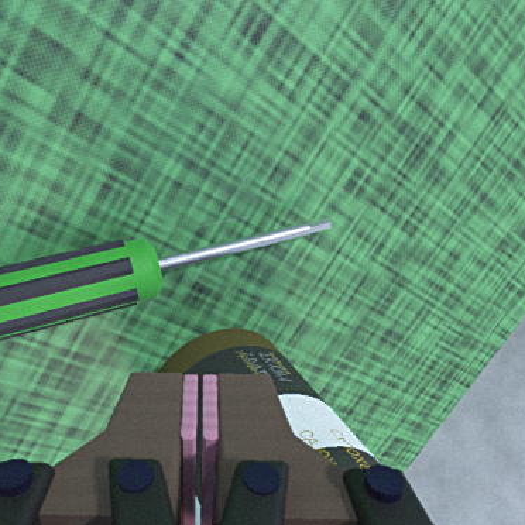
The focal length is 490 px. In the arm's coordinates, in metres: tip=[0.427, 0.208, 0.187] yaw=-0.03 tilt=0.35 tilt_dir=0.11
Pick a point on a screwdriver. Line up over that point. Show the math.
Screwdriver: at (89, 281)
Going straight down, the gripper lands at: (101, 229)
Gap right in the image ≈ -0.008 m
Gap up in the image ≈ -0.010 m
Image right, in the arm's axes = (cos(yaw), sin(yaw)) = (cos(-0.03), sin(-0.03)) = (1.000, -0.030)
Image up, in the arm's axes = (-sin(yaw), cos(yaw)) = (0.030, 1.000)
Move = gap right × image right + gap up × image up = -0.008 × (1.000, -0.030) + (-0.010) × (0.030, 1.000) = (-0.008, -0.010) m
New position = tip + move = (0.427, 0.208) + (-0.008, -0.010) = (0.419, 0.198) m
Length of the move = √((-0.008)² + (-0.010)²) = 0.013 m
Lined up before moving (within 0.02 m)? 0.013 < 0.02, so yes
